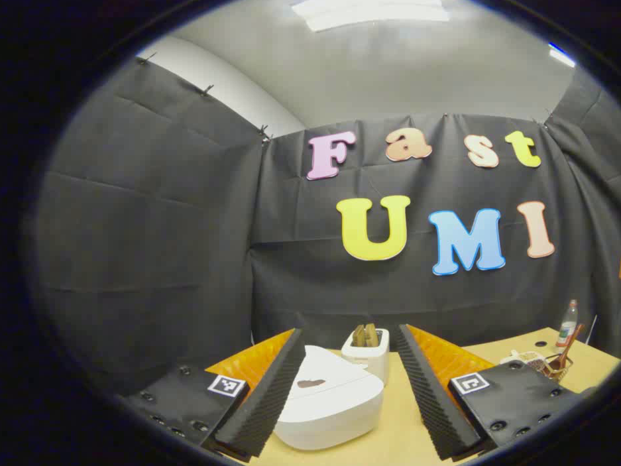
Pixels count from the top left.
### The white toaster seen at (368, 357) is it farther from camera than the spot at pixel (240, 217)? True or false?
False

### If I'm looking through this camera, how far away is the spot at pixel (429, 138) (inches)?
Roughly 37.2 inches

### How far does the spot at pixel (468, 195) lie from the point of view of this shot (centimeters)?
Roughly 80.3 centimeters

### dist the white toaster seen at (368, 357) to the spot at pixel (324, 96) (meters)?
Roughly 3.217 meters

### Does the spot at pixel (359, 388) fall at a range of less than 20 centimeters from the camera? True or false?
False

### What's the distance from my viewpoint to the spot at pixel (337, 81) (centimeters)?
Roughly 204.3 centimeters

